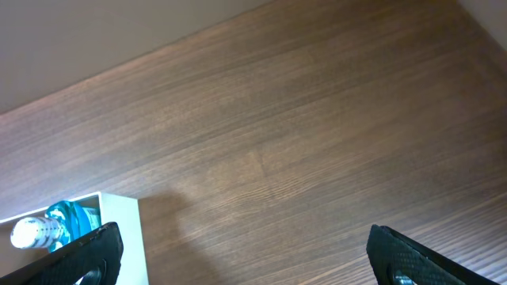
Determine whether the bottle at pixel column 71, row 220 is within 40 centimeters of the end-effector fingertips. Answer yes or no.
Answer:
Yes
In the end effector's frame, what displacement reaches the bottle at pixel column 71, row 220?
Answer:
Left: 22.0 centimeters / down: 14.6 centimeters / forward: 17.0 centimeters
